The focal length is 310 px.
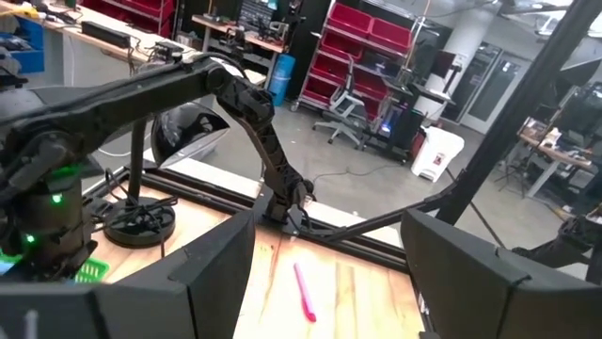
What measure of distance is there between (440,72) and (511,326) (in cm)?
432.3

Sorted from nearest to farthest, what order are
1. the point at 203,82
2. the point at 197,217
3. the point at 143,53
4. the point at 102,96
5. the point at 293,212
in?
the point at 102,96 < the point at 203,82 < the point at 197,217 < the point at 293,212 < the point at 143,53

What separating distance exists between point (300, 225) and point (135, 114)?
0.49 m

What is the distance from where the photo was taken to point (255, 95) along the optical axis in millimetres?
449

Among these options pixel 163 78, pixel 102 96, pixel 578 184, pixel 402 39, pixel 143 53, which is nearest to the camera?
pixel 102 96

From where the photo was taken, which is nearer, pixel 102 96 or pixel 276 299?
pixel 102 96

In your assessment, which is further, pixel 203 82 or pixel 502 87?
pixel 502 87

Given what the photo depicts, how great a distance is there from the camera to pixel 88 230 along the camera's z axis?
37.2cm

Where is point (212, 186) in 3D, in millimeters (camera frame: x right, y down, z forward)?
(-232, 37, 773)

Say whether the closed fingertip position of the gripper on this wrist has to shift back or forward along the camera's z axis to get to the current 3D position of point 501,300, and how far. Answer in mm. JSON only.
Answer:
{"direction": "back", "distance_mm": 49}

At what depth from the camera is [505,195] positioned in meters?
4.47

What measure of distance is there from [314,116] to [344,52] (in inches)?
40.49

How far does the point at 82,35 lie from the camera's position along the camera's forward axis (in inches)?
70.35

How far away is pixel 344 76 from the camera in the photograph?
4.42 meters

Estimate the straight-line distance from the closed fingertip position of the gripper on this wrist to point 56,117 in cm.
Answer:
28.6

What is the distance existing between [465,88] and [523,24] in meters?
1.18

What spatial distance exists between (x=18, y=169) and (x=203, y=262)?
29.8 cm

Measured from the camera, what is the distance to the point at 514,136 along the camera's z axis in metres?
0.58

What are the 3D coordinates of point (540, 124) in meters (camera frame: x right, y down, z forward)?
(3.752, -0.753, 4.773)

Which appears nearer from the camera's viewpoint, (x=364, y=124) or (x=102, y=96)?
(x=102, y=96)

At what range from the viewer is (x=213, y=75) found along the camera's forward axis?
1.280ft

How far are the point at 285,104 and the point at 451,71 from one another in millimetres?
2309

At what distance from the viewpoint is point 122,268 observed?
20.26 inches

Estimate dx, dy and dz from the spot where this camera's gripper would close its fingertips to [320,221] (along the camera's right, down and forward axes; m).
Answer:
(0.033, 0.110, 0.686)

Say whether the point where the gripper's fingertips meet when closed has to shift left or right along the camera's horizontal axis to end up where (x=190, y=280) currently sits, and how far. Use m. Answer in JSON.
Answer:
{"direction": "left", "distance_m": 0.032}

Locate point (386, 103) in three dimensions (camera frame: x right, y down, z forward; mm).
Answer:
(1104, -925, 4070)

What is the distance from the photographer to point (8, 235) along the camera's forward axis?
1.014 ft
